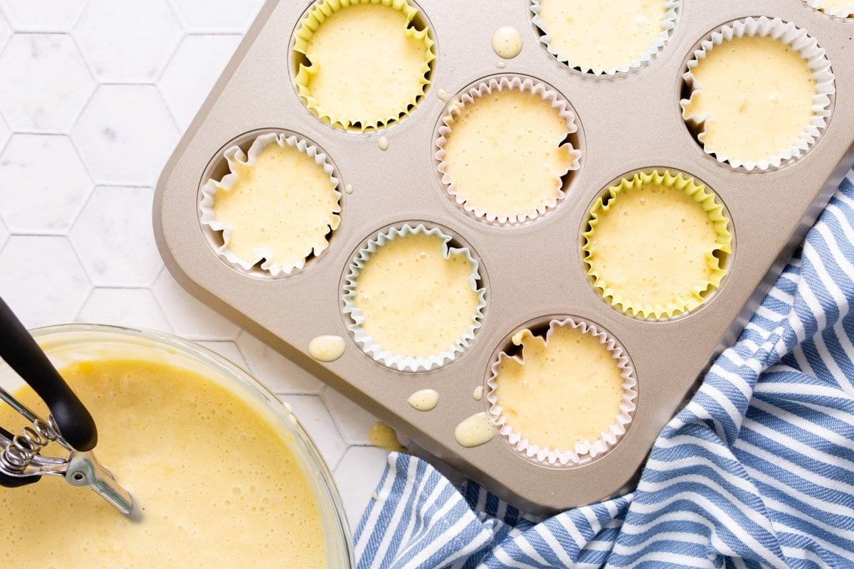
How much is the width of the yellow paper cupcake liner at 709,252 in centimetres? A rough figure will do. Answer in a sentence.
A gripper closing on the yellow paper cupcake liner at 709,252 needs an opening of about 7 cm.
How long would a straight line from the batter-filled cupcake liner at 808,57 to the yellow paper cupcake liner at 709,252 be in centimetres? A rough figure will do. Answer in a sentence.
A straight line from the batter-filled cupcake liner at 808,57 to the yellow paper cupcake liner at 709,252 would be 10 cm long.
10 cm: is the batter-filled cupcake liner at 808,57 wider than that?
No
